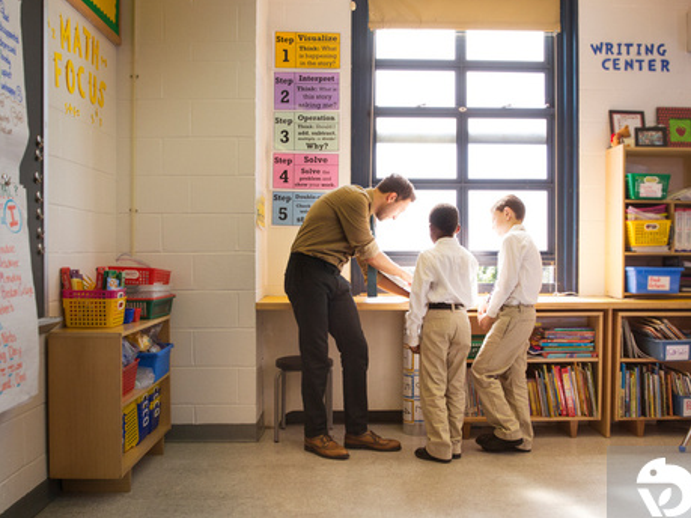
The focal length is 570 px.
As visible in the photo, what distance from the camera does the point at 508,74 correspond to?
4.23m

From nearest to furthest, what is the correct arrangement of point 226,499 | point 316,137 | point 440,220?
point 226,499 → point 440,220 → point 316,137

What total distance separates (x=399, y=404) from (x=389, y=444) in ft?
2.22

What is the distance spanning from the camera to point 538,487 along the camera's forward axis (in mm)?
2762

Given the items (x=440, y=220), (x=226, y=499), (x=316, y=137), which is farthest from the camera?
(x=316, y=137)

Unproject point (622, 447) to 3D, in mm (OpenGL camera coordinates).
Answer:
(1663, -1133, -3357)

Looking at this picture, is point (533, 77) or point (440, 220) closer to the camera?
point (440, 220)

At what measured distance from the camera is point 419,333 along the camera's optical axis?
327cm

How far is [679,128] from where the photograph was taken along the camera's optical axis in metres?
3.97

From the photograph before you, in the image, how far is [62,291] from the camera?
110 inches

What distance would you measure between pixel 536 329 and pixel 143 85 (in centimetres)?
288

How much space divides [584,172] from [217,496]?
10.5ft

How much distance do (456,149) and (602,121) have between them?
106 cm

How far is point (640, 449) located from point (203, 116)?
3302 millimetres

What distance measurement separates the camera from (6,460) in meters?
2.36

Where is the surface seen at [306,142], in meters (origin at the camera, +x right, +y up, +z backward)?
(-0.27, 0.81, -4.01)

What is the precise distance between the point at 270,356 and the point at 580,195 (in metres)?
2.47

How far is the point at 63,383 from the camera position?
2.66 metres

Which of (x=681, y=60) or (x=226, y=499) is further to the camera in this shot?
(x=681, y=60)

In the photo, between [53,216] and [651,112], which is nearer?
[53,216]

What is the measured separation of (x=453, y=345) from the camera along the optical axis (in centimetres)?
321

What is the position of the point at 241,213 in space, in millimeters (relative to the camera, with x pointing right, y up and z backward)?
(-632, 280, -3548)

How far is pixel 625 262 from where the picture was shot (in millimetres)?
3907
